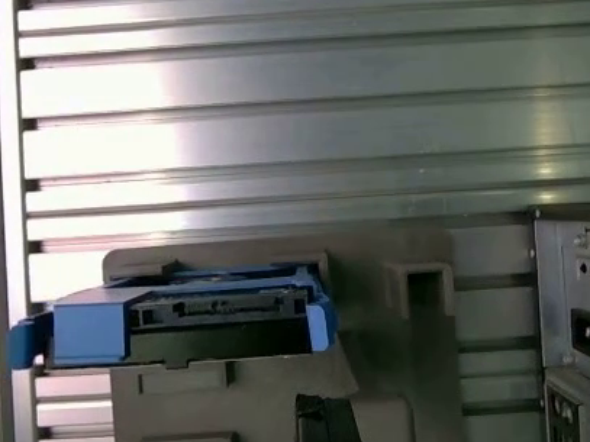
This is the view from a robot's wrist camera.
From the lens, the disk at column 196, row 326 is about two hundred fourteen millimetres away.
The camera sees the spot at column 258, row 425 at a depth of three hundred sixty-one millimetres.
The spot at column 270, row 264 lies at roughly three hundred forty-two millimetres from the camera.
